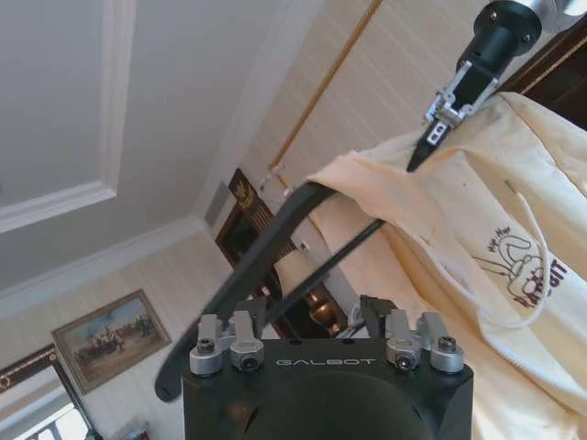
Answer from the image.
The estimated depth of pixel <169, 243> from the camera is 396 cm.
From the lens, pixel <14, 149> is about 209 cm away.
In camera coordinates, pixel <554, 73> has a depth of 145 cm.
The range from the camera to pixel <192, 193> is 376 cm.
